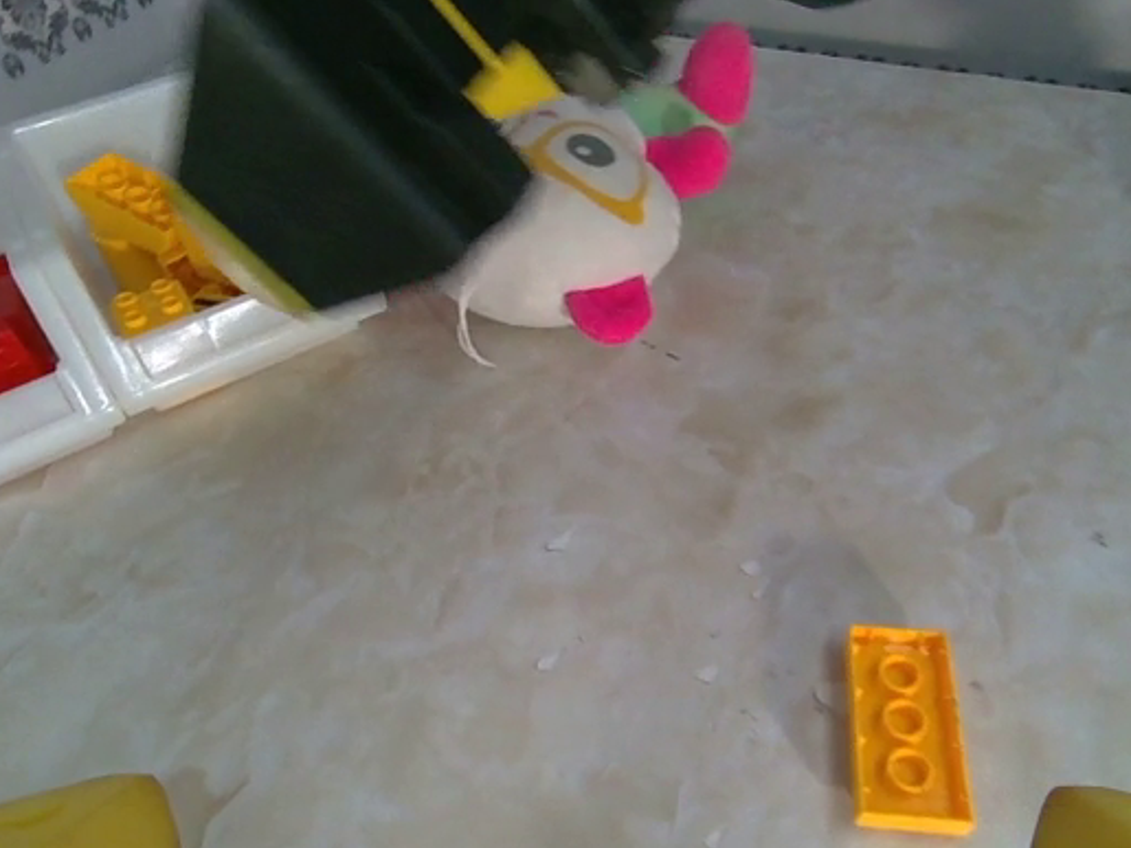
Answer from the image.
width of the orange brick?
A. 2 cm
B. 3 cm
B.
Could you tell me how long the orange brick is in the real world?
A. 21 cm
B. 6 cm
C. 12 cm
B.
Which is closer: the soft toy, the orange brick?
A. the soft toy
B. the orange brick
B.
